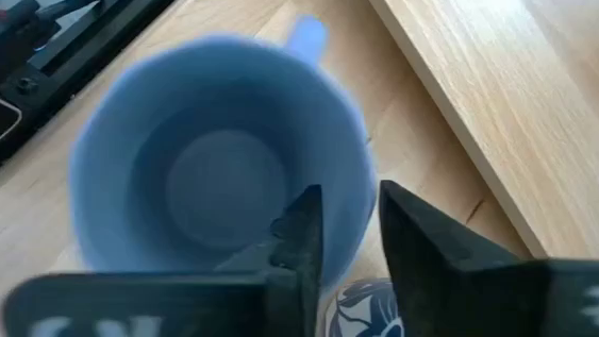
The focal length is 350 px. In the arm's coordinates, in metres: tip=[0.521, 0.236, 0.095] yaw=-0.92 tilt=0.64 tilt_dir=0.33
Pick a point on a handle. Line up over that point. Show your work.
Handle: pixel (306, 40)
Where the gripper would land: (329, 207)
Gap right in the image ≈ 0.006 m (measured parallel to the ground, though from here the point appears left of the landing spot)
Gap up in the image ≈ 0.109 m
Image right, in the arm's axes = (cos(yaw), sin(yaw)) = (cos(-0.92), sin(-0.92)) = (0.606, -0.796)
Image up, in the arm's axes = (-sin(yaw), cos(yaw)) = (0.796, 0.606)
Move = gap right × image right + gap up × image up = 0.006 × (0.606, -0.796) + 0.109 × (0.796, 0.606) = (0.090, 0.061) m
Target = tip + move = (0.521, 0.236) + (0.090, 0.061) = (0.611, 0.297) m
Distance to move = √(0.090² + 0.061²) = 0.109 m
Lined up before the move (within 0.02 m)? 0.109 ≥ 0.02, so no
